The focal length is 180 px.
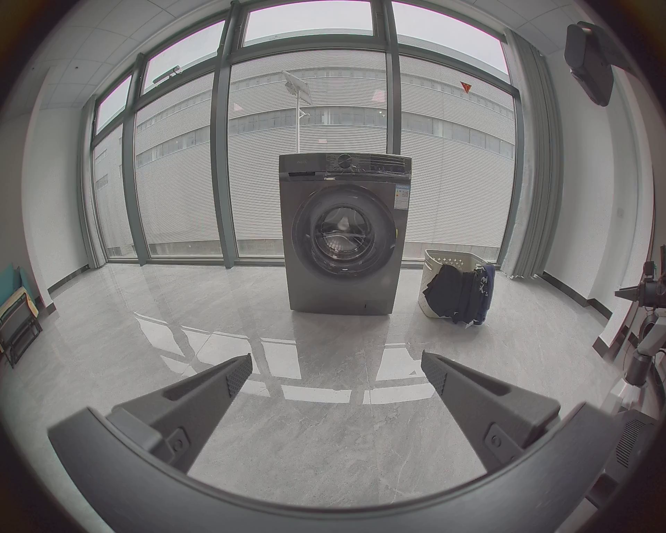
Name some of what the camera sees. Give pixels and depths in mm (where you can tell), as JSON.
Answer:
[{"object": "machine", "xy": [344, 232], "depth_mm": 822}, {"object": "dark rack", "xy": [17, 320]}]

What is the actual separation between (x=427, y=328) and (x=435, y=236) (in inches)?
41.26

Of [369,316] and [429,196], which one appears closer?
[369,316]

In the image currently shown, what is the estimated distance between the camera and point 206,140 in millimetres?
1252

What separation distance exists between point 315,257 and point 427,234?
1.245 m

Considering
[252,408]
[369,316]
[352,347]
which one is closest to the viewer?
[252,408]

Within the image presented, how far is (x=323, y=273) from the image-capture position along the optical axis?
2.868 feet

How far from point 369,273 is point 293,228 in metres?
0.417

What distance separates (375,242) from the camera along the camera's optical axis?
0.805 m

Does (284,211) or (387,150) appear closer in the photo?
(284,211)

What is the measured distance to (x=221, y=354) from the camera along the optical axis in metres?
0.711

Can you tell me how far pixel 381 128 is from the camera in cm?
120.9

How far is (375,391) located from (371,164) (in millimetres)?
900

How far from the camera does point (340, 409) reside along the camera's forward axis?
0.523m

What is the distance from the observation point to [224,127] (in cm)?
119.8

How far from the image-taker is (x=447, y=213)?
58.77 inches

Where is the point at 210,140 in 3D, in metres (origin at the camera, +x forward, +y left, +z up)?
(1.148, 1.029, 1.062)

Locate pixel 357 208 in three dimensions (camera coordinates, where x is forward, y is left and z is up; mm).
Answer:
(754, -111, 248)
